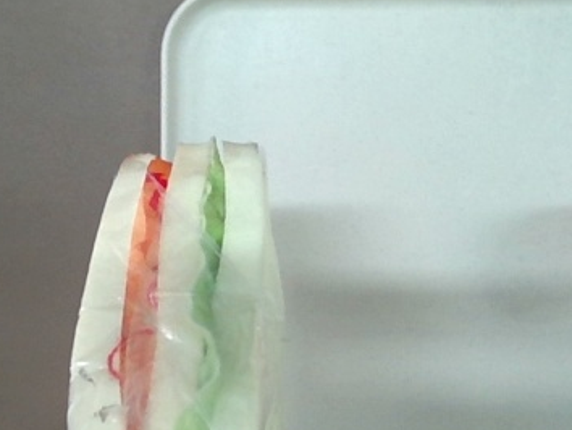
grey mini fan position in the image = not in view
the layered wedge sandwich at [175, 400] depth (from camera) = 121 mm
